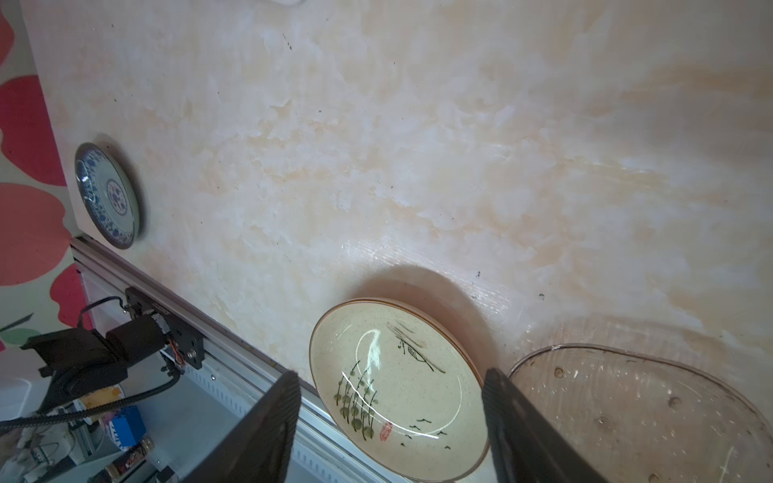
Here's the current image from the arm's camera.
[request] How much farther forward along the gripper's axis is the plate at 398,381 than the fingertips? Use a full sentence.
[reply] The approach-axis offset between the TCP and the plate at 398,381 is 4.7in.
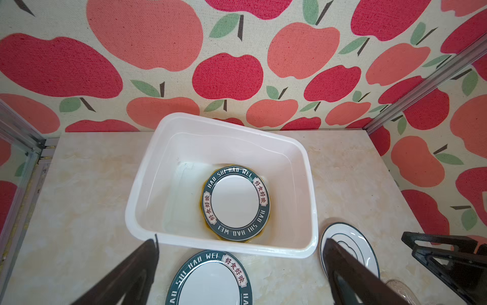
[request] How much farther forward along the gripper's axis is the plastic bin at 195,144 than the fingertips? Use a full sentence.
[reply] The approach-axis offset between the TCP and the plastic bin at 195,144 is 13.0in.
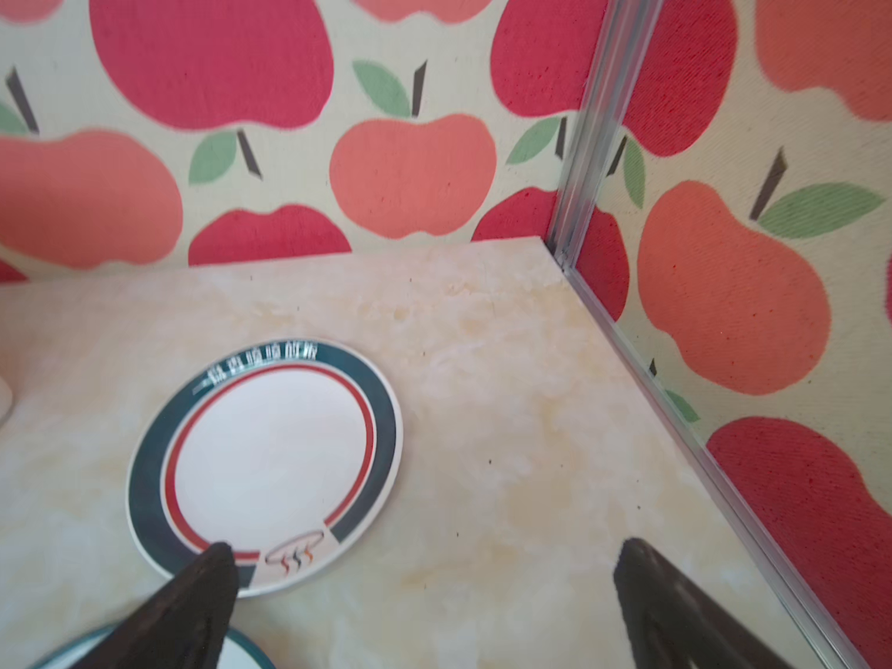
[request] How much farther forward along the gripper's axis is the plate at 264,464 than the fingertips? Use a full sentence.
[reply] The approach-axis offset between the TCP and the plate at 264,464 is 5.6in.
